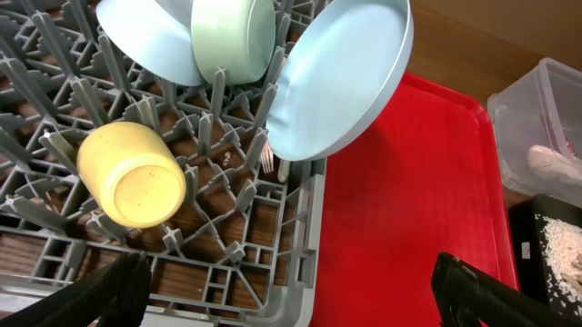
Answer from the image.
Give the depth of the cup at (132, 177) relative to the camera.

19.7 centimeters, roughly.

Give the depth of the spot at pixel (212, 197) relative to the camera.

32.5 centimeters, roughly.

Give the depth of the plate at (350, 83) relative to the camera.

28.1 centimeters, roughly.

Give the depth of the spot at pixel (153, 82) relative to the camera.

35.3 centimeters, roughly.

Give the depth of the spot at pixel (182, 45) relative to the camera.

26.8 centimeters, roughly.

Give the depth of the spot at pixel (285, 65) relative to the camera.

35.4 centimeters, roughly.

